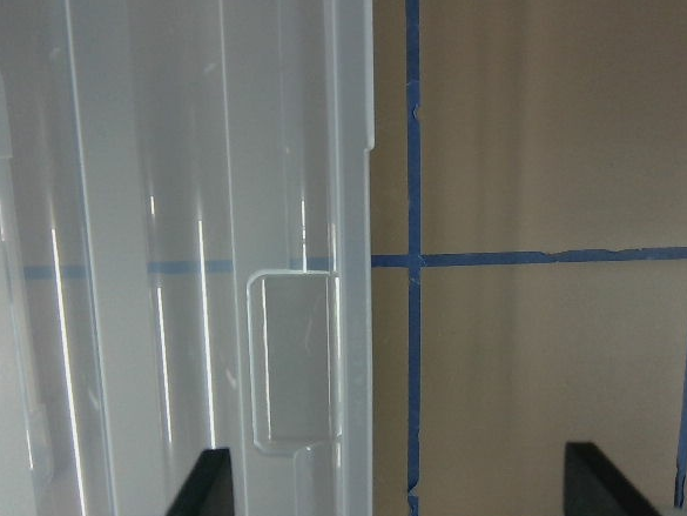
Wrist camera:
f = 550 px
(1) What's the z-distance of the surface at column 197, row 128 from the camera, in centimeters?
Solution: 41
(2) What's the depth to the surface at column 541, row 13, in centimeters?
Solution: 41
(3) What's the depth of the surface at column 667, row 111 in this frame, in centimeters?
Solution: 42
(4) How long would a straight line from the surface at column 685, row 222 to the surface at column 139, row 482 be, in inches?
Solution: 19
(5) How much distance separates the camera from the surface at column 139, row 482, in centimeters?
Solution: 45
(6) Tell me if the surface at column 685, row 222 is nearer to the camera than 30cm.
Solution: No
